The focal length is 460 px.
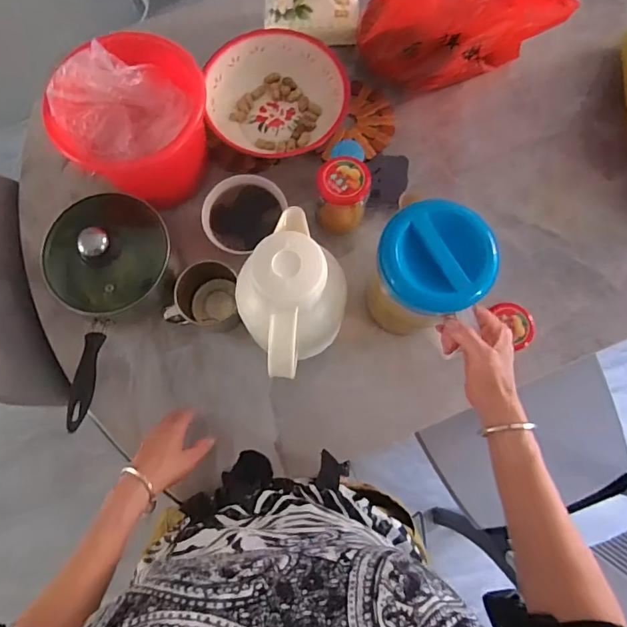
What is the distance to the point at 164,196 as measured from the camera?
0.680 m

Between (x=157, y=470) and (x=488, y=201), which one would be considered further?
(x=488, y=201)

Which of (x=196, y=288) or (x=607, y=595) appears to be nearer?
(x=607, y=595)

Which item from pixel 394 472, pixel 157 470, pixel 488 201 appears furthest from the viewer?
pixel 394 472

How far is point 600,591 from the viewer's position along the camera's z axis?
0.405 m

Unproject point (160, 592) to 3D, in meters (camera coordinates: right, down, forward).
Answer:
(-0.087, 0.156, 0.262)

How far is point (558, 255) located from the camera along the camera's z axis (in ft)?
2.341

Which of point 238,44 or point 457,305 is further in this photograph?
point 238,44

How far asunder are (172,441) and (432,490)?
1.005 m

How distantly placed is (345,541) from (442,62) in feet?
2.144

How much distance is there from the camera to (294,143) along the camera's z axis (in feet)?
2.390

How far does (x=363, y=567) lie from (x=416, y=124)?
0.657 meters

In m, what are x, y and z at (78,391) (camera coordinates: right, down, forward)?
(-0.300, 0.098, 0.575)

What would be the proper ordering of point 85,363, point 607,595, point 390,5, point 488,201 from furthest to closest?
point 488,201
point 390,5
point 85,363
point 607,595

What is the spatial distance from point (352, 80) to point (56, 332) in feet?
2.112

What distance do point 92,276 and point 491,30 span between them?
0.657 m

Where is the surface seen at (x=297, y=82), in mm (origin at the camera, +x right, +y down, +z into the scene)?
(-29, -390, 755)

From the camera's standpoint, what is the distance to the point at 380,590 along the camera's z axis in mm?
266

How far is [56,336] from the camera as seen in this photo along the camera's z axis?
70.0cm

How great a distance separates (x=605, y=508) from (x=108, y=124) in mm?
1547

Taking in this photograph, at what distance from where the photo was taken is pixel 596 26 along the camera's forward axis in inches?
31.16

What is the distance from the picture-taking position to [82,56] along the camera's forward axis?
559 mm

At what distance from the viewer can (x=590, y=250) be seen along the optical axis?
0.747 metres
